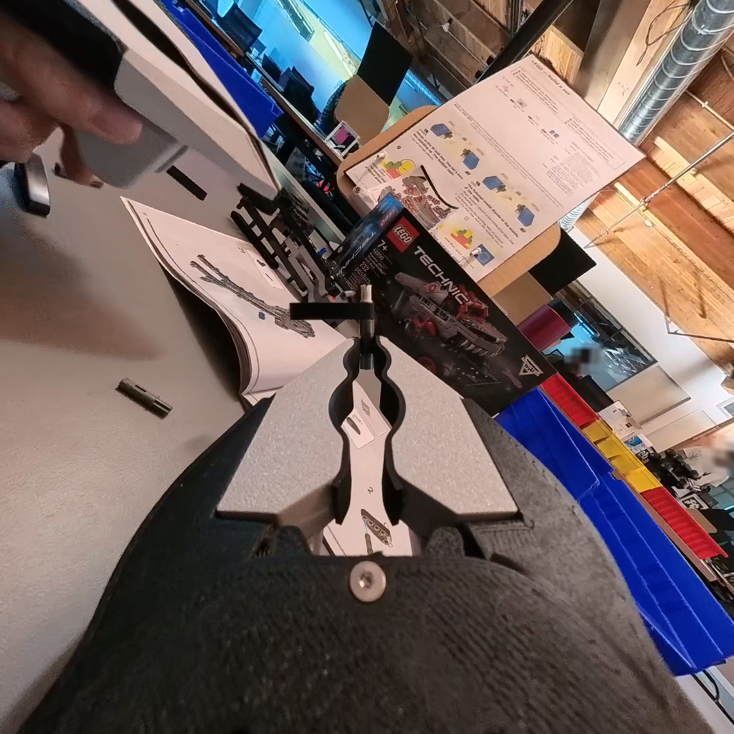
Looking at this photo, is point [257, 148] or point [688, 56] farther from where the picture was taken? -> point [688, 56]
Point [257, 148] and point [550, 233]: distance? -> 49.6 cm
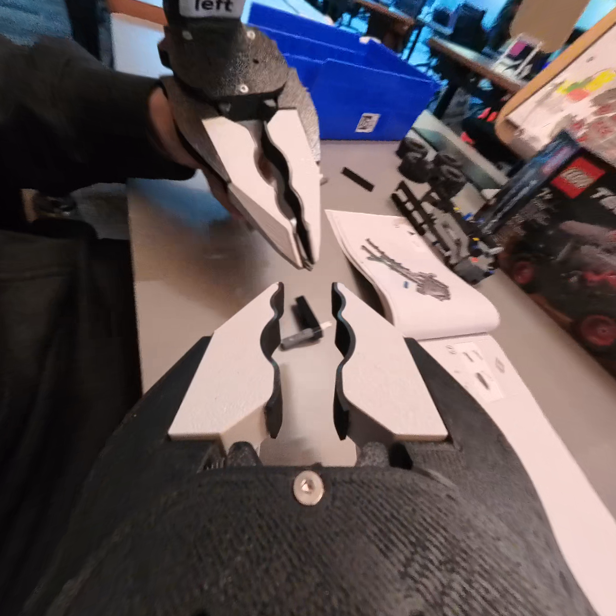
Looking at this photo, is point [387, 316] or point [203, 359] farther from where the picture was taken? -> point [387, 316]
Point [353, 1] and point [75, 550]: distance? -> 399.6 cm
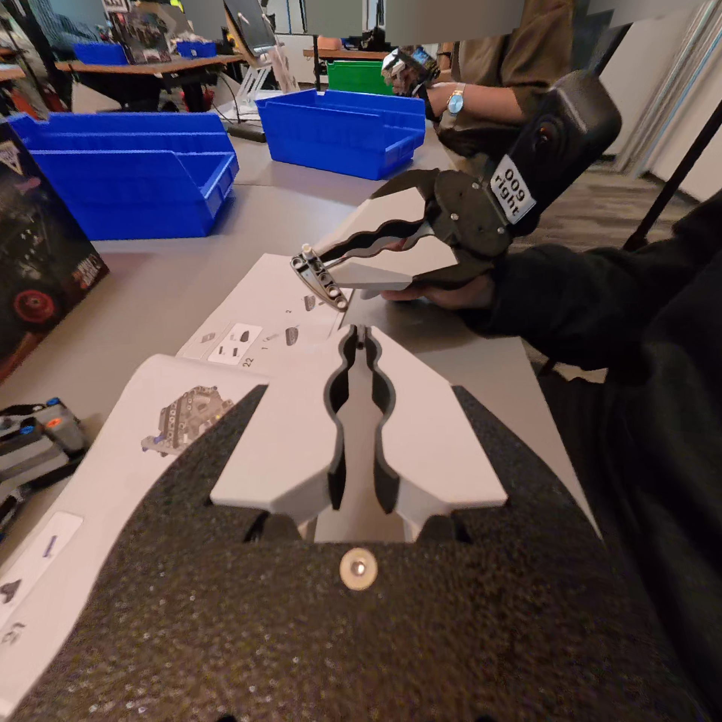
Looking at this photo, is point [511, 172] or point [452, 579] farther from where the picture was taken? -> point [511, 172]
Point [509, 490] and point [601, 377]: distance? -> 97.8 cm
